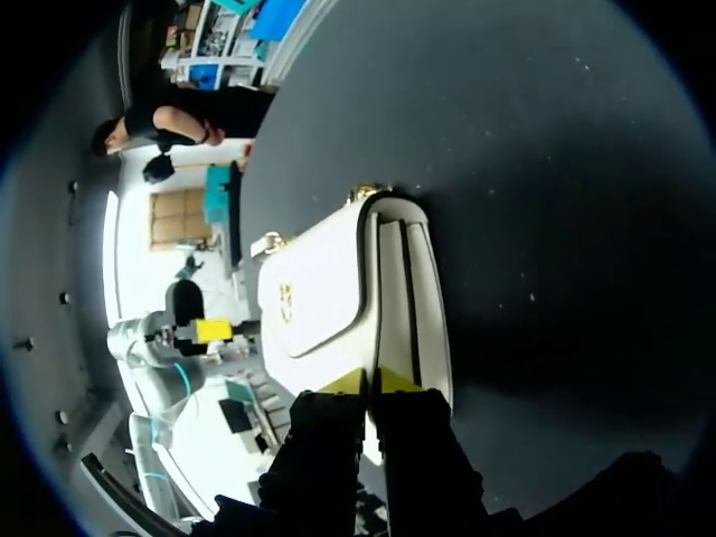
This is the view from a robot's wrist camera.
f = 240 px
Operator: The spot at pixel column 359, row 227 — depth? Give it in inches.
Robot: 4.2 in
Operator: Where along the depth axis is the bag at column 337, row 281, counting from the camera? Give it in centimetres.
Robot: 11.3 cm
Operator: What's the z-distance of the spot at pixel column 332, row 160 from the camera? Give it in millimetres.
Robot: 194 mm
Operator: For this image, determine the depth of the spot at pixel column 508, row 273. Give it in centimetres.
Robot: 9.0 cm
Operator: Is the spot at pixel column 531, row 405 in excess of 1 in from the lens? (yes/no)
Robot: Yes
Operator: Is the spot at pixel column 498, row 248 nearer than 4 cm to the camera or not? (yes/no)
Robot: No
